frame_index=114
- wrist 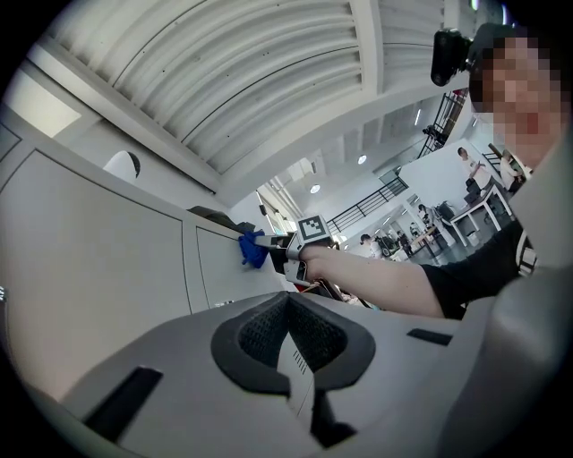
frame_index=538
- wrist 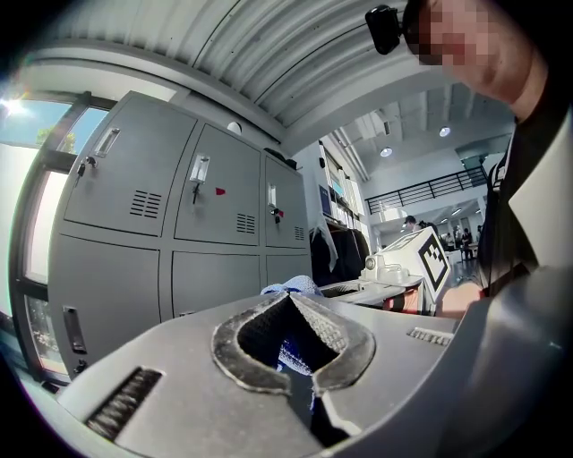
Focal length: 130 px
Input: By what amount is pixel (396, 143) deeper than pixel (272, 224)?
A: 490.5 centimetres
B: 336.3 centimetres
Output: B
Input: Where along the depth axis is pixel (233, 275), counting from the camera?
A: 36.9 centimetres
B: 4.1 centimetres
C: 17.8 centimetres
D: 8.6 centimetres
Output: A
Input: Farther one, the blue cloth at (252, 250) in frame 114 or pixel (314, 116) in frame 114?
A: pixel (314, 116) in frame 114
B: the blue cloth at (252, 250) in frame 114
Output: A
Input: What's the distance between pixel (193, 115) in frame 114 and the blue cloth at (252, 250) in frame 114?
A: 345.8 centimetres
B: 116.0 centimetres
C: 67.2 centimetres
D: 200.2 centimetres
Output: B
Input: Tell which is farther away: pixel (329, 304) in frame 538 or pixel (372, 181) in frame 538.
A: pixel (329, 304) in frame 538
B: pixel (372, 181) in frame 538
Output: B
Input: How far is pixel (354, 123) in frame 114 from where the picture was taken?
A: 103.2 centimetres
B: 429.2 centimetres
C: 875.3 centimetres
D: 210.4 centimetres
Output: A
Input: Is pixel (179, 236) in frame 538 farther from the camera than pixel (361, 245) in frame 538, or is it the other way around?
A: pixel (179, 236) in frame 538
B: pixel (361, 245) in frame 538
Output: B
